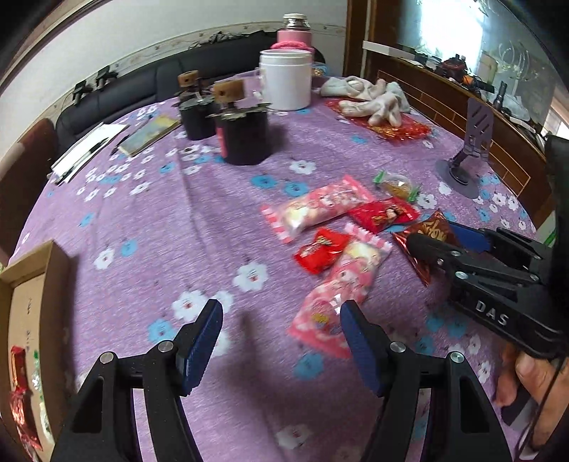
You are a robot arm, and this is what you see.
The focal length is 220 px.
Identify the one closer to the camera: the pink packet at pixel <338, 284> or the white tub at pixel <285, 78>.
The pink packet
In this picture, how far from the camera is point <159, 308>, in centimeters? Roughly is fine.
About 14 centimeters
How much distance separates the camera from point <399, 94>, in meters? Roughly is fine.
About 0.28 meters
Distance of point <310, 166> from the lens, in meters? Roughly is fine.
About 0.22 meters
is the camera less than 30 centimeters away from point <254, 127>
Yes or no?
Yes
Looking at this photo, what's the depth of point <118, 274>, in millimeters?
About 154 millimeters
